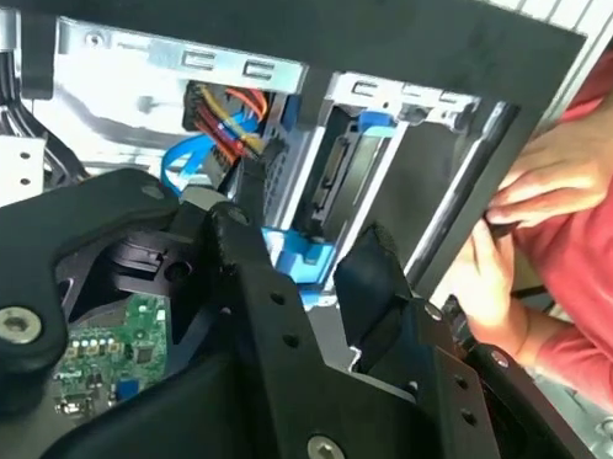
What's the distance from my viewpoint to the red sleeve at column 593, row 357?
about 0.735 metres
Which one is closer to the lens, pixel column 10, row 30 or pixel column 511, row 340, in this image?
pixel column 10, row 30
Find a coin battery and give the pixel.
not found
